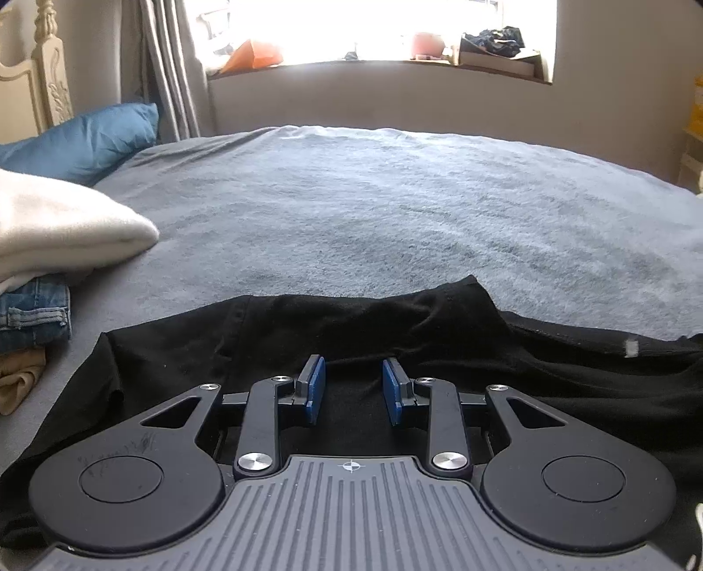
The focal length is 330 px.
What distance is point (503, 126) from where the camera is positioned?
1033 mm

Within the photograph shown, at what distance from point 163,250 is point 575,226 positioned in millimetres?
415

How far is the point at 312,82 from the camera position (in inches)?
41.21

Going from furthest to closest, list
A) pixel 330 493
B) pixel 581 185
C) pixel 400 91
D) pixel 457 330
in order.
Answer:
1. pixel 400 91
2. pixel 581 185
3. pixel 457 330
4. pixel 330 493

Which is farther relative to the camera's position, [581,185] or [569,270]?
[581,185]

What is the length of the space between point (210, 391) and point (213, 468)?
0.126 ft

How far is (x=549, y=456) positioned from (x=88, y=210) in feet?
1.152

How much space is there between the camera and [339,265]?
0.243 m

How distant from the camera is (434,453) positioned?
6.5 centimetres

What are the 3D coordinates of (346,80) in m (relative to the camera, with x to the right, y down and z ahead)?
(-0.025, -0.771, 1.033)

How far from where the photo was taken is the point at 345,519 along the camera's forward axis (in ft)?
0.153

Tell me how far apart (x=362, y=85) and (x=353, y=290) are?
3.639 feet

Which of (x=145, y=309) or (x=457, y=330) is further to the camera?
(x=145, y=309)

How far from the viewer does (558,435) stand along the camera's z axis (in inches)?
2.49

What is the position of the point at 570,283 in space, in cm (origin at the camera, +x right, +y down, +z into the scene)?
(17.0, -0.6, 21.8)

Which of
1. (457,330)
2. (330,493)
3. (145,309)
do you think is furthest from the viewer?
(145,309)

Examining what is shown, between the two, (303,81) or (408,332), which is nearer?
(408,332)

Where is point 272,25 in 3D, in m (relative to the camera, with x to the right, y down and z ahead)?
(-0.403, -1.328, 1.218)

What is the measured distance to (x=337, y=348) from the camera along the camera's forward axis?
0.164 metres

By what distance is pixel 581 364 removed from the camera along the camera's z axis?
14.7 centimetres

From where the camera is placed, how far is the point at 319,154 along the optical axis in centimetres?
44.5

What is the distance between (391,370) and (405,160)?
36.1 cm

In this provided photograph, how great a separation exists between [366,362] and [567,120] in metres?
1.321
